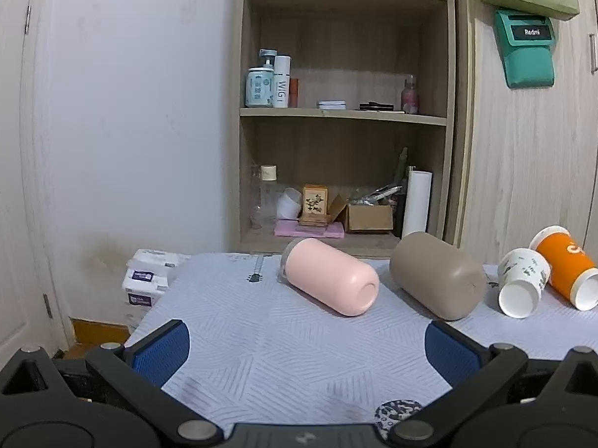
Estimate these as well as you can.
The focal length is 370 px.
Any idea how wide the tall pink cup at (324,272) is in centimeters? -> 5.7 centimetres
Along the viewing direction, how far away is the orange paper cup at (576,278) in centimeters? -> 37.7 centimetres
